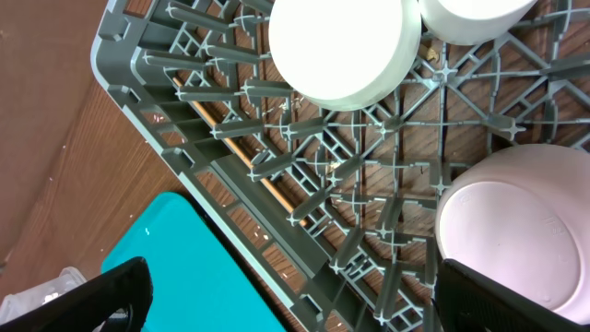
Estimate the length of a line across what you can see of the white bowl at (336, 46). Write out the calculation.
Actual span ≈ 10.7 cm
Edge pixels: (272, 55), (416, 55)
Span in the image = 416 - 272 = 144 px
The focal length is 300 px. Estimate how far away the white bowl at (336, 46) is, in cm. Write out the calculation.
Distance = focal length × actual span / span in the image = 300 × 10.7 / 144 = 22.3 cm
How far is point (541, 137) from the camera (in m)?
0.238
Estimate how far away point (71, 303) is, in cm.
6.4
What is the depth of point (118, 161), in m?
0.482
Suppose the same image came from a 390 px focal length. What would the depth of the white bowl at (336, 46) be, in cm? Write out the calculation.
Distance = focal length × actual span / span in the image = 390 × 10.7 / 144 = 29.0 cm
